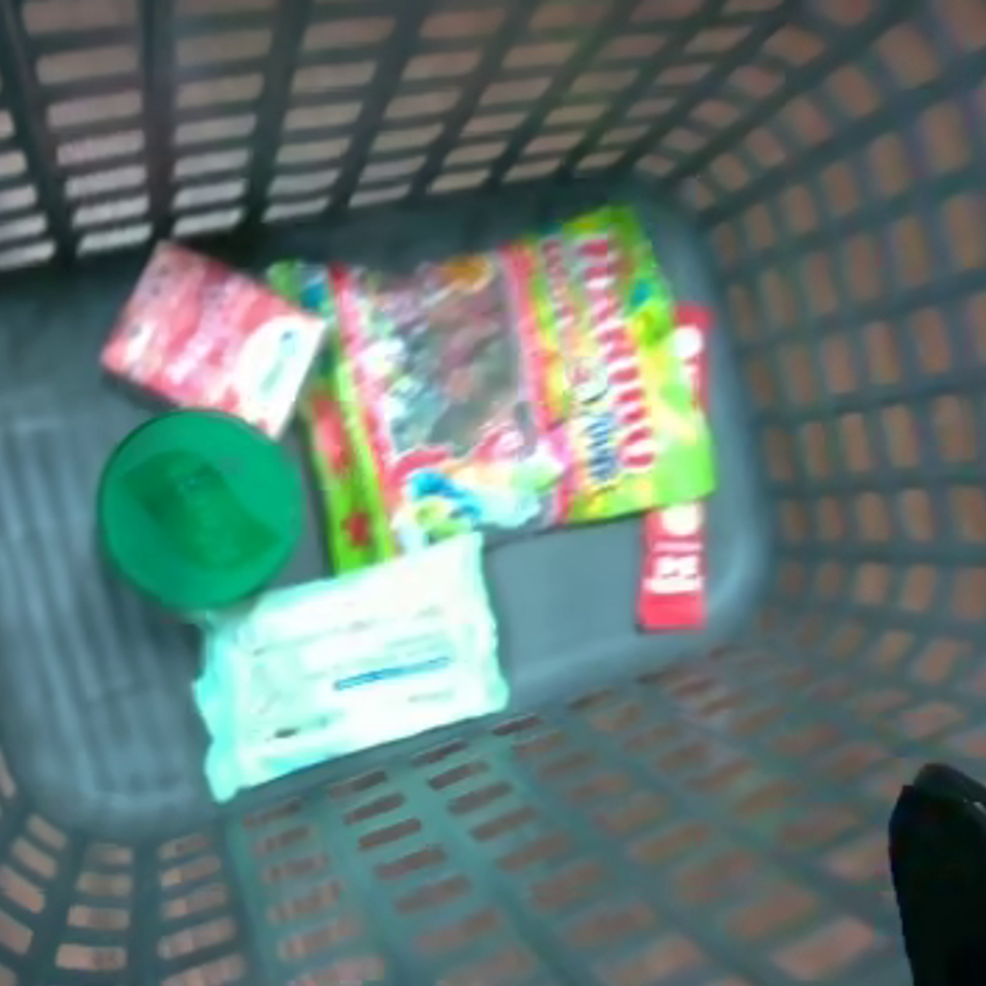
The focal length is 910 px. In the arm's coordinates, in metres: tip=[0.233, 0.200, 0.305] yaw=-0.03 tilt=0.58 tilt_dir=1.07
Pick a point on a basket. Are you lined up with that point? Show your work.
Basket: at (928, 416)
Spot straight below the gripper: (232, 627)
Error right in the image ≈ 0.260 m
Error up in the image ≈ 0.085 m
Image right, in the arm's axes = (cos(yaw), sin(yaw)) = (cos(-0.03), sin(-0.03)) = (1.000, -0.030)
Image up, in the arm's axes = (-sin(yaw), cos(yaw)) = (0.030, 1.000)
Move = error right × image right + error up × image up = 0.260 × (1.000, -0.030) + 0.085 × (0.030, 1.000) = (0.263, 0.077) m
Goal = tip + move = (0.233, 0.200) + (0.263, 0.077) = (0.496, 0.277) m
Length of the move = √(0.263² + 0.077²) = 0.274 m
Lined up (within 0.02 m)? 0.274 ≥ 0.02, so no
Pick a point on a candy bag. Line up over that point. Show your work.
Candy bag: at (499, 377)
Spot straight below the gripper: (232, 627)
Error right in the image ≈ 0.109 m
Error up in the image ≈ 0.104 m
Image right, in the arm's axes = (cos(yaw), sin(yaw)) = (cos(-0.03), sin(-0.03)) = (1.000, -0.030)
Image up, in the arm's axes = (-sin(yaw), cos(yaw)) = (0.030, 1.000)
Move = error right × image right + error up × image up = 0.109 × (1.000, -0.030) + 0.104 × (0.030, 1.000) = (0.112, 0.101) m
Goal = tip + move = (0.233, 0.200) + (0.112, 0.101) = (0.345, 0.301) m
Length of the move = √(0.112² + 0.101²) = 0.151 m
Already lined up (within 0.02 m)? 0.151 ≥ 0.02, so no
